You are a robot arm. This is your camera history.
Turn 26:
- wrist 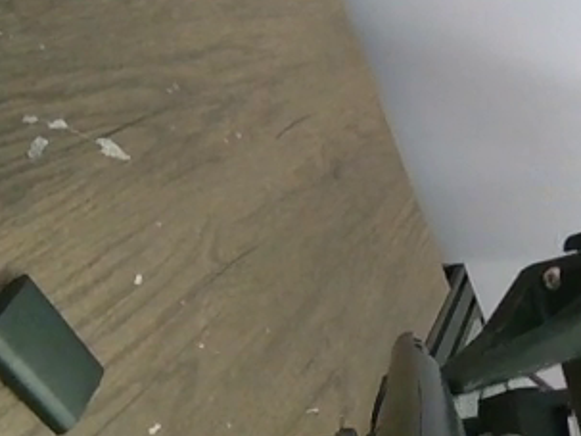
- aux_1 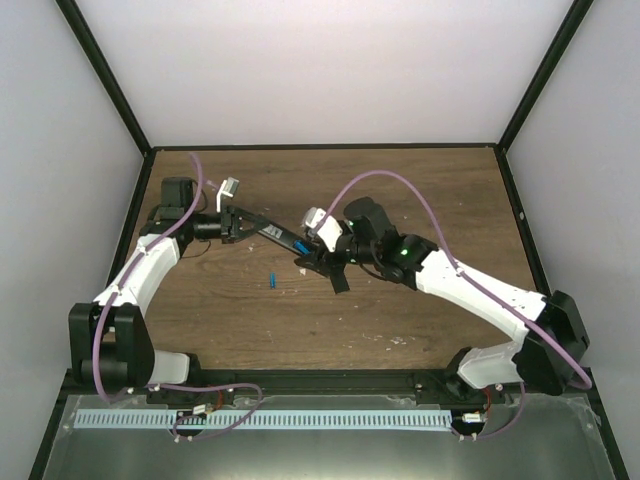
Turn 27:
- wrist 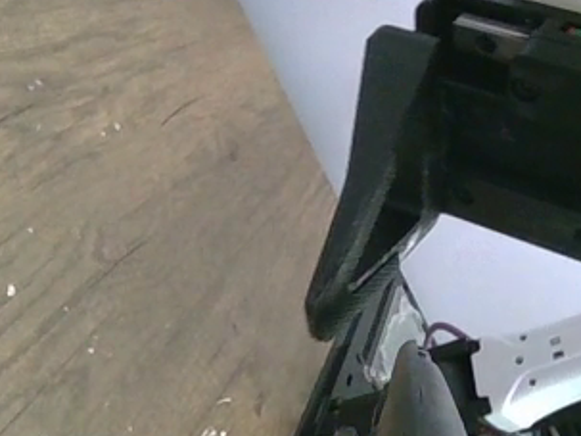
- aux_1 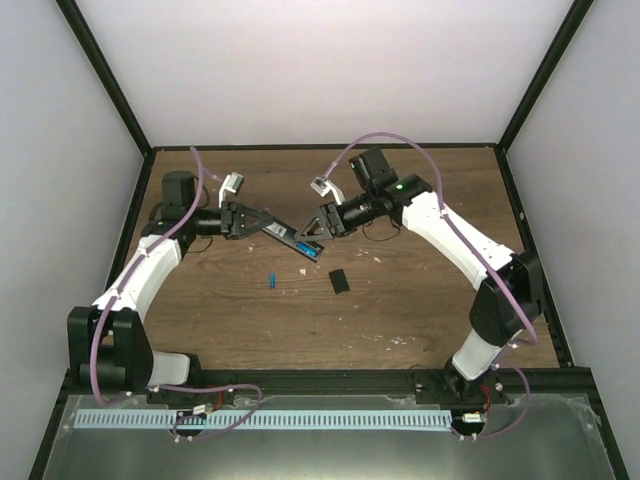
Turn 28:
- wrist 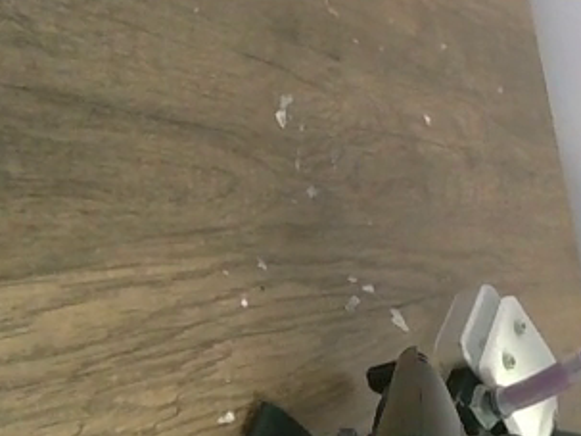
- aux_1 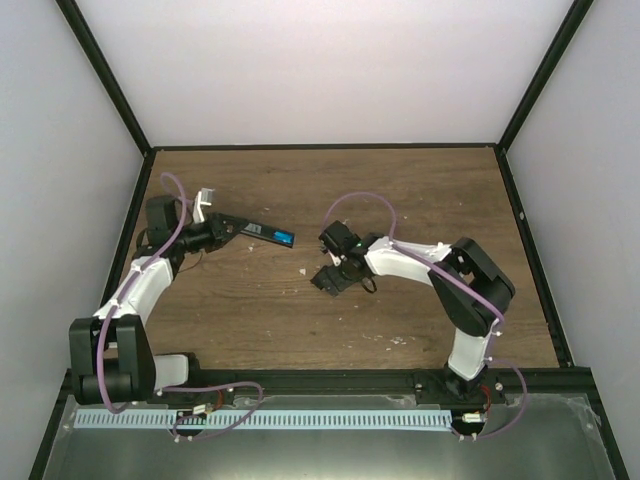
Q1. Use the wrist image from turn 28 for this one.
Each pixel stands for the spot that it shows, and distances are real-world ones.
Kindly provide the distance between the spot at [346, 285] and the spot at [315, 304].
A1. About 3.1 centimetres.

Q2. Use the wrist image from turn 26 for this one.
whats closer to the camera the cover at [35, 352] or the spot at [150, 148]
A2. The closer one is the cover at [35, 352].

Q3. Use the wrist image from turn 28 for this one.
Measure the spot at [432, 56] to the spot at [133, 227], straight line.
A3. Just about 34.5 centimetres.

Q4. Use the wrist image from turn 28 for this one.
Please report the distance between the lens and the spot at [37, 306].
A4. Its depth is about 27.4 centimetres.

